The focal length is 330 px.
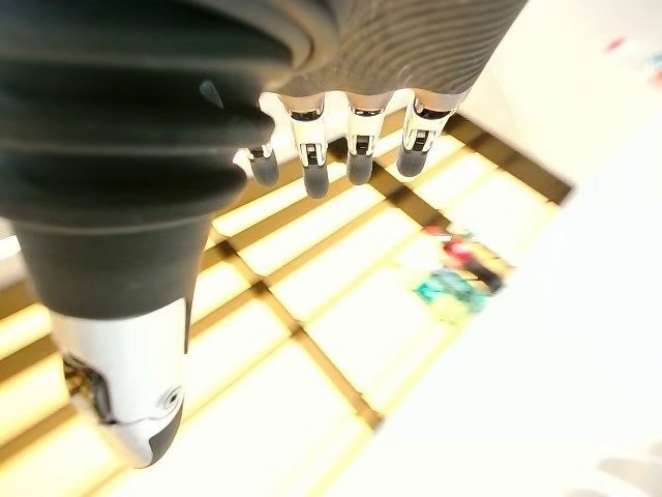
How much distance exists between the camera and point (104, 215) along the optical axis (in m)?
0.04

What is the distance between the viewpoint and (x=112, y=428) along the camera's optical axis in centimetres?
6.1

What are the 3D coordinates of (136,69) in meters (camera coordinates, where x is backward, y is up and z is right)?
(-0.040, 0.024, -0.022)

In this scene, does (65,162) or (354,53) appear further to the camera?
(354,53)

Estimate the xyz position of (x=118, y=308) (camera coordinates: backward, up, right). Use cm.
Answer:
(-5.1, -0.7, -3.1)

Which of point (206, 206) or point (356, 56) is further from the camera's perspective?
point (356, 56)

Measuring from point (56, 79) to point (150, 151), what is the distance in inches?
0.47

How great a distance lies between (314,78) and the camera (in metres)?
0.08

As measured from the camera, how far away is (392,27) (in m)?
0.07

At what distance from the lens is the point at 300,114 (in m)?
0.12

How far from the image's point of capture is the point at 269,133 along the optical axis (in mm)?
64

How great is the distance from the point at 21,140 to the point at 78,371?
0.04m

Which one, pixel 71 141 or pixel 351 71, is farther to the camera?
pixel 351 71

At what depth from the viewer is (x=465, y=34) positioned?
0.07 metres

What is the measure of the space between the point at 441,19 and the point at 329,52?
0.03 meters

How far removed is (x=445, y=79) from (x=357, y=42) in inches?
1.38

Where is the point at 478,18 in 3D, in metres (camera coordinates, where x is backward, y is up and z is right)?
(-0.072, 0.054, 0.035)

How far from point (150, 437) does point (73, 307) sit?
0.04 m

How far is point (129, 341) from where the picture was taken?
0.06m

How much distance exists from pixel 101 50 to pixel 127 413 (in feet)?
0.19

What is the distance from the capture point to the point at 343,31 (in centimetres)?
6.5
